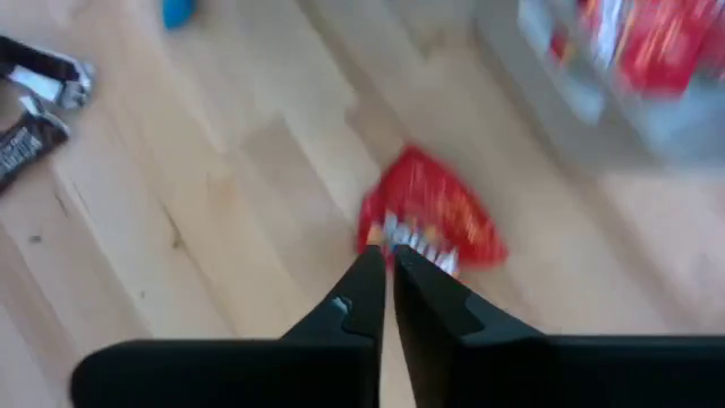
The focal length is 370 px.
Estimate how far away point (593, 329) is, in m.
0.20
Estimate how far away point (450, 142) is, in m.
0.21
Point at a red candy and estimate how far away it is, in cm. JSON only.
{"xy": [428, 222], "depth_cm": 20.0}
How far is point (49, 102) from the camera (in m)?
0.21
